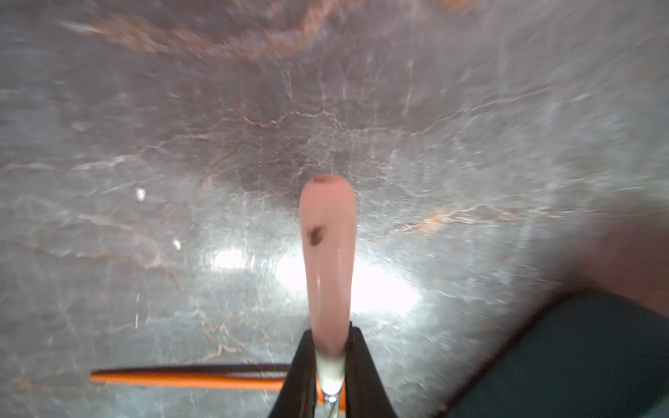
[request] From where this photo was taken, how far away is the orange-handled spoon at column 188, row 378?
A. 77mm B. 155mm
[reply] B.
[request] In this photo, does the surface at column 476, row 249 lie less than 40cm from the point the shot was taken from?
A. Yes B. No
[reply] A.
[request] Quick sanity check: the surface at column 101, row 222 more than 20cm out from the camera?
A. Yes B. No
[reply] B.
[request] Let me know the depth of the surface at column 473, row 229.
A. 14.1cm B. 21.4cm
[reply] A.
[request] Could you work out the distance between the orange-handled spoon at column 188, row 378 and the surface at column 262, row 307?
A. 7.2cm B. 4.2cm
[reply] A.
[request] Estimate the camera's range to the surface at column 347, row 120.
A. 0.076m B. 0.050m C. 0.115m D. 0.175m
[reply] C.
